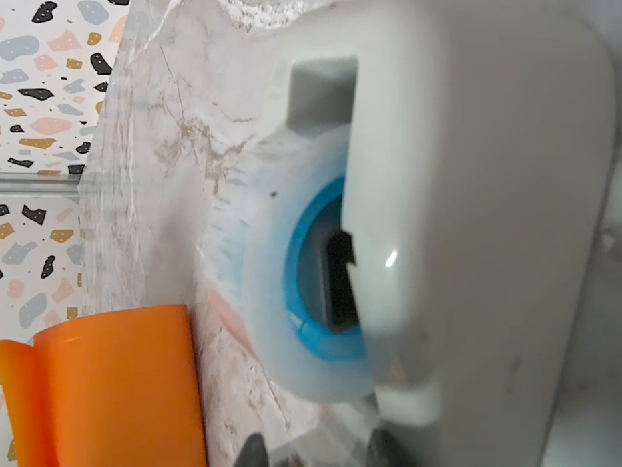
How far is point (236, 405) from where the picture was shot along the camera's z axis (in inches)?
9.61

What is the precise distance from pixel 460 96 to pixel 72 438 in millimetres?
264

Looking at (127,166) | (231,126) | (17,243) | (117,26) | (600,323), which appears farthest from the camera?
(17,243)

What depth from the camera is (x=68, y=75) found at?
2.049 ft

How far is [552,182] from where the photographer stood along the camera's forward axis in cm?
7.8

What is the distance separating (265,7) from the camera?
0.669 feet

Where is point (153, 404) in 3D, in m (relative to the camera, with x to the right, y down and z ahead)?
(-0.091, 0.091, 0.268)

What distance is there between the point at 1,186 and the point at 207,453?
2.639 ft

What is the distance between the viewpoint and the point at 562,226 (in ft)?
0.269

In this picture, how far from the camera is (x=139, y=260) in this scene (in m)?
0.439

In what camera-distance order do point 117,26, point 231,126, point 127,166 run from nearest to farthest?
1. point 231,126
2. point 127,166
3. point 117,26

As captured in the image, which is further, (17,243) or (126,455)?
(17,243)

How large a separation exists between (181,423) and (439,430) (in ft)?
0.747

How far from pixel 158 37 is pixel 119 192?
213mm

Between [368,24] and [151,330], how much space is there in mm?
248

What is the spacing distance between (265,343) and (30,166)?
939 mm

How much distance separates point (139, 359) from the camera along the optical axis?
270 mm

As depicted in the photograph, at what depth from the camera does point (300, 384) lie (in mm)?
84

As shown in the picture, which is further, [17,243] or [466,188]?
[17,243]

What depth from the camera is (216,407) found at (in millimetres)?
268

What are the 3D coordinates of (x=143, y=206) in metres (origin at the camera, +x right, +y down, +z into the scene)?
(-0.155, -0.025, 0.417)

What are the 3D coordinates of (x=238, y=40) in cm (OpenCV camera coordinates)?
(-3.8, -9.5, 23.0)

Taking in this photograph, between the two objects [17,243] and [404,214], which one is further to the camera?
[17,243]
